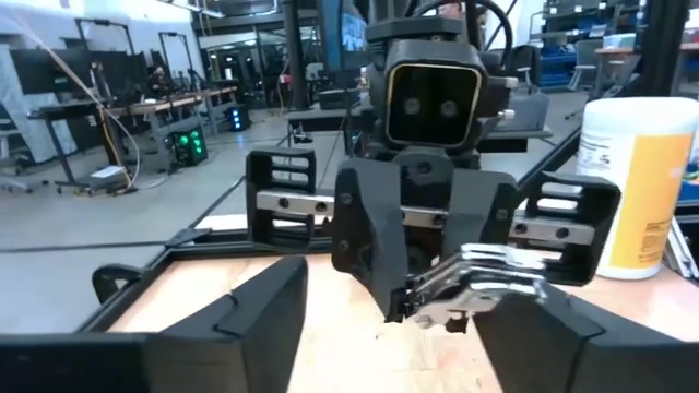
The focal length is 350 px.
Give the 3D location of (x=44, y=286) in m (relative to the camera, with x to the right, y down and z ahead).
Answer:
(-1.899, 0.534, 2.157)

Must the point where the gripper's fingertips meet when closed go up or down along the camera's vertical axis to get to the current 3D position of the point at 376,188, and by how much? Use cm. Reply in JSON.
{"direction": "up", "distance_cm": 2.4}

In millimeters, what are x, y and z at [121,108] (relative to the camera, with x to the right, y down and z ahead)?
(-2516, -997, 3825)

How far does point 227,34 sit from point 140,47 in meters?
1.192

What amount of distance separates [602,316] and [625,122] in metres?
0.421

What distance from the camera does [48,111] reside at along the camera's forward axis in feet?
11.451

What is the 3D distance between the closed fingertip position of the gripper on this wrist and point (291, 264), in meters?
0.031

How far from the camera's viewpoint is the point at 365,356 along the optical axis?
14.15 inches

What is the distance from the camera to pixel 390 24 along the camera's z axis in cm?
22.6

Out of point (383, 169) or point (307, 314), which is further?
point (307, 314)

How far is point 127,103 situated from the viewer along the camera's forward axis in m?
3.968

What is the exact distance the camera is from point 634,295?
0.411 m

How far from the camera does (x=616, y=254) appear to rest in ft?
1.402

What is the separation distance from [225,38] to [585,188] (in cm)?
592.8

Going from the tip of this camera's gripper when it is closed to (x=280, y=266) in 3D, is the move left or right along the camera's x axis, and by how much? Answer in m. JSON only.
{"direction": "left", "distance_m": 0.029}

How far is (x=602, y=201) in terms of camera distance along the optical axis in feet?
0.564

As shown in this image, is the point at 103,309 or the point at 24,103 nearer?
the point at 103,309

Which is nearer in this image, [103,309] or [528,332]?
[528,332]

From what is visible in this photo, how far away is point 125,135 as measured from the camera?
13.386ft

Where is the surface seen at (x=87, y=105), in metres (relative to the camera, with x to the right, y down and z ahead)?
(-2.746, -0.983, 3.635)

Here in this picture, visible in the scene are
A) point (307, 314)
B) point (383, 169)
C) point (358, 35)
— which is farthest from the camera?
point (358, 35)

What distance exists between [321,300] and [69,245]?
3068 millimetres

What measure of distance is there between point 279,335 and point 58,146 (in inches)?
187.87

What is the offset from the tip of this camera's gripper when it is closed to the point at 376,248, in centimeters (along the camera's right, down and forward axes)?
(-0.1, 0.0, 3.0)

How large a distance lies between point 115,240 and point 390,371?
2.961 m

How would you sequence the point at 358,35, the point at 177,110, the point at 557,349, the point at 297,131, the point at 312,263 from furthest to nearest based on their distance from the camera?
the point at 177,110 > the point at 297,131 > the point at 358,35 > the point at 312,263 > the point at 557,349

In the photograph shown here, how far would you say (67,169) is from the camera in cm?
376.9
